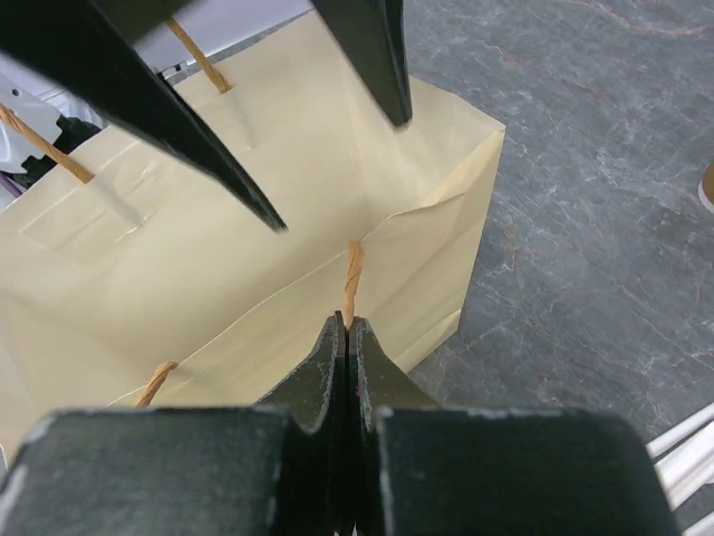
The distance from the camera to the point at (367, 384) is 3.5in.
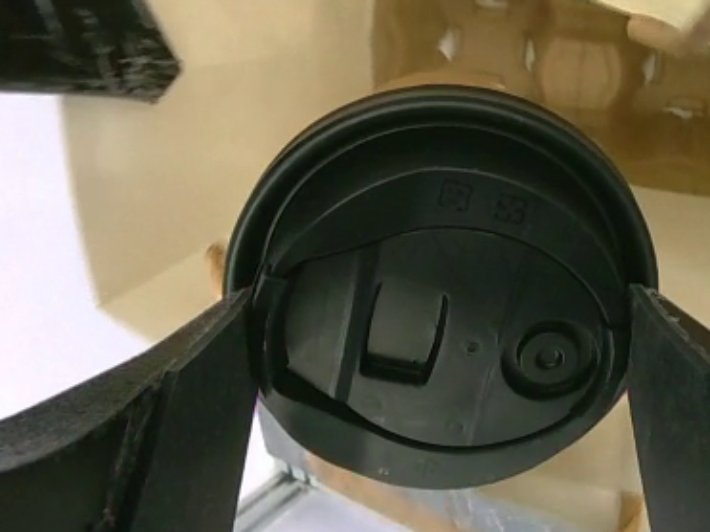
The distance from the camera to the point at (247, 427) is 5.1in.
